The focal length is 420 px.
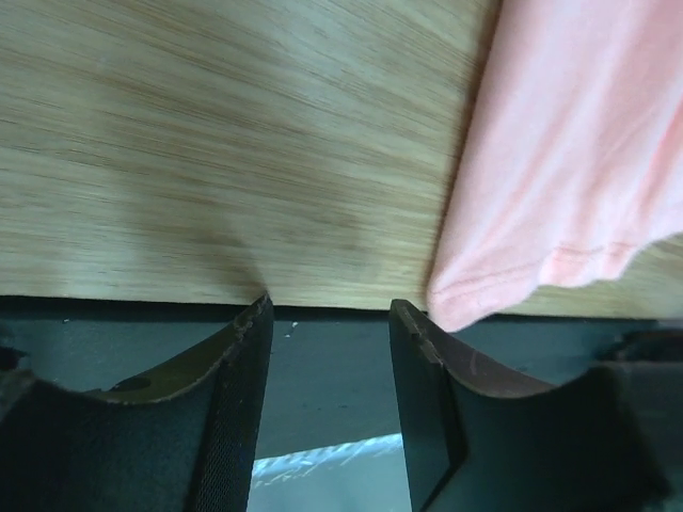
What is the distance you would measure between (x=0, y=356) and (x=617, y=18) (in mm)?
204

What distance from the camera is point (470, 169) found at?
13.6 centimetres

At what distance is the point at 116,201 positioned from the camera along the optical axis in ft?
0.332

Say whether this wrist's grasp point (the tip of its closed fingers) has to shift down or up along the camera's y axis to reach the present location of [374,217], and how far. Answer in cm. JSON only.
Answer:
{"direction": "up", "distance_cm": 3.2}

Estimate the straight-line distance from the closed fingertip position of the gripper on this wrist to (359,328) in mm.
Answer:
31

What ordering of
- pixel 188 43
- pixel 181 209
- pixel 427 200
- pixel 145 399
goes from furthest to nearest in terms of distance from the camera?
1. pixel 427 200
2. pixel 181 209
3. pixel 188 43
4. pixel 145 399

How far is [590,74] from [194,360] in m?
0.142

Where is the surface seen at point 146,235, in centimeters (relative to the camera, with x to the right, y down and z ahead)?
(-5.2, -0.6, 11.0)

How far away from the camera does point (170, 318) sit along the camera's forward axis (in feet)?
0.435

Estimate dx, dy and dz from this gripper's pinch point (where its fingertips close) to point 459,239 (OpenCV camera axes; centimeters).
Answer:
(4.7, -2.5, 0.6)

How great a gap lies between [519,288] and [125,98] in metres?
0.169

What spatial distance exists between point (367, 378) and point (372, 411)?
1.40 inches

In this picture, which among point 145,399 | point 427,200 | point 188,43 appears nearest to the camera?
point 145,399

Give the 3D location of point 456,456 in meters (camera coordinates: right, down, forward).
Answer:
(0.020, 0.034, 0.072)

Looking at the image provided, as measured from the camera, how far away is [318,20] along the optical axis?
9.2cm

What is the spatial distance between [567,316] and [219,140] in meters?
0.247

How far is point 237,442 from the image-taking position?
0.097 metres

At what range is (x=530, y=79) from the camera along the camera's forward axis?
0.397ft

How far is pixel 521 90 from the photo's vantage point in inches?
4.79

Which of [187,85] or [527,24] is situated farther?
[527,24]

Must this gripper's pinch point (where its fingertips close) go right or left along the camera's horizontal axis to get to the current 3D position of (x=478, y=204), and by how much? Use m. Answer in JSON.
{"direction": "right", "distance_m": 0.051}

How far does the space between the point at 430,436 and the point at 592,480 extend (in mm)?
52

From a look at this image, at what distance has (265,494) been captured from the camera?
253 millimetres

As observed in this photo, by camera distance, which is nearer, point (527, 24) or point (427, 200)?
point (527, 24)

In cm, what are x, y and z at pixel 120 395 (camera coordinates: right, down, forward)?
(-3.7, 2.3, 6.9)

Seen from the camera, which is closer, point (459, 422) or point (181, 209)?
point (459, 422)

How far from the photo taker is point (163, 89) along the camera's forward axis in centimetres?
8.9
